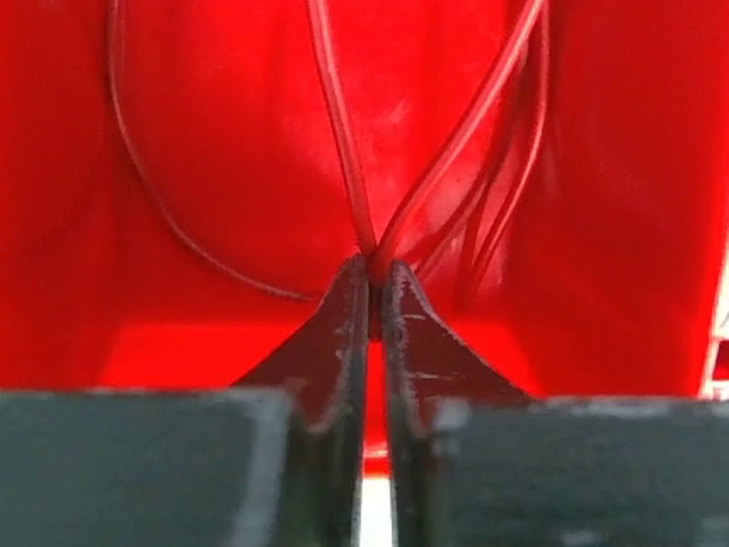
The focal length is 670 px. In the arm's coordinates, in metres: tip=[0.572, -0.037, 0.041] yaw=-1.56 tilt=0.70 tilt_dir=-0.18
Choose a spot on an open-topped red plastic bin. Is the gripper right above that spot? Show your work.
Open-topped red plastic bin: pixel (43, 273)
Going straight down, the gripper lands at: (364, 244)
Gap right in the image: about -0.059 m
Gap up in the image: about 0.013 m, ignoring height (the point only appears below the landing spot because of the viewpoint)
Image right, in the arm's axes = (cos(yaw), sin(yaw)) = (cos(-1.56), sin(-1.56)) = (0.011, -1.000)
Image up, in the arm's axes = (-sin(yaw), cos(yaw)) = (1.000, 0.011)
Move = gap right * image right + gap up * image up = -0.059 * (0.011, -1.000) + 0.013 * (1.000, 0.011) = (0.012, 0.059) m
New position = tip + move = (0.572, -0.037) + (0.012, 0.059) = (0.584, 0.022) m
Distance to move = sqrt(0.012^2 + 0.059^2) = 0.060 m
Lined up (within 0.02 m)? 0.060 >= 0.02, so no
